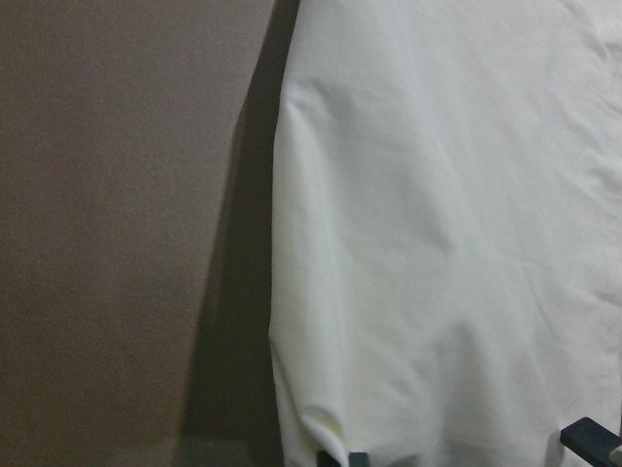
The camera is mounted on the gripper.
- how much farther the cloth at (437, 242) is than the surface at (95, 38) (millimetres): 42
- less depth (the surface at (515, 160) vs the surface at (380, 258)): surface at (380, 258)
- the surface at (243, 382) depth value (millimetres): 173
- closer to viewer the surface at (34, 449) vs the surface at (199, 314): surface at (34, 449)
